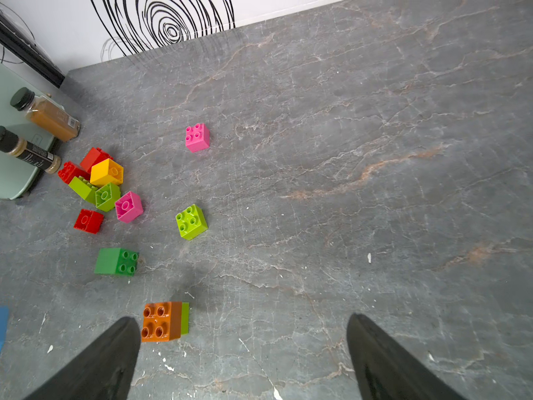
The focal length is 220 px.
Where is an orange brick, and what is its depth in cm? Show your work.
Position in the image: (161, 314)
Edge pixels: (143, 322), (181, 322)
Apparent span = 181 - 143 = 38 px
Actual span ~ 3.7 cm
Depth = focal length * actual span / apparent span = 220 * 3.7 / 38 = 21.4 cm
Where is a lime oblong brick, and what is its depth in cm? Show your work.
Position in the image: (190, 220)
Edge pixels: (178, 230), (203, 214)
Apparent span = sqrt((203 - 178)**2 + (230 - 214)**2) = 30 px
Actual span ~ 3.7 cm
Depth = focal length * actual span / apparent span = 220 * 3.7 / 30 = 27.1 cm
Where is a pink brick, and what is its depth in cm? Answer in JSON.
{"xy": [197, 138], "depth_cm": 33.7}
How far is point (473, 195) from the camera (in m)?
0.21
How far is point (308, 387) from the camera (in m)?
0.20
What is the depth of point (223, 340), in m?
0.24
